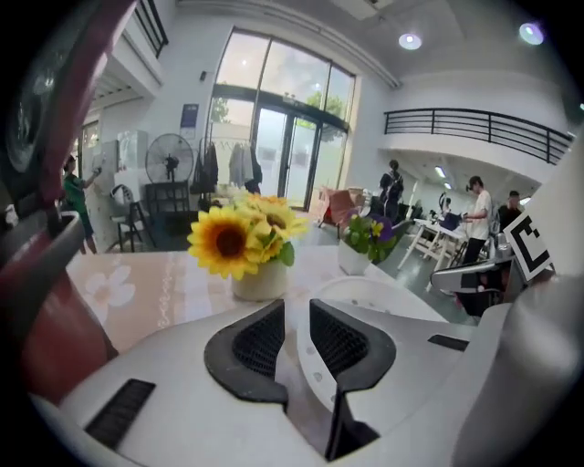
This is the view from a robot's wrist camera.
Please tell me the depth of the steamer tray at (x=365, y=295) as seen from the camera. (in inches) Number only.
9.3
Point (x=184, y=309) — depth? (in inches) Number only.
6.5
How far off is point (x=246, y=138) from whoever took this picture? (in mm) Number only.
2453
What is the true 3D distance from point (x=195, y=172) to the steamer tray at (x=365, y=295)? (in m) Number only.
2.987
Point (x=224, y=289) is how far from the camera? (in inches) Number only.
8.7
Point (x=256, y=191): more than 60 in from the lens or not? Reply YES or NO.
YES
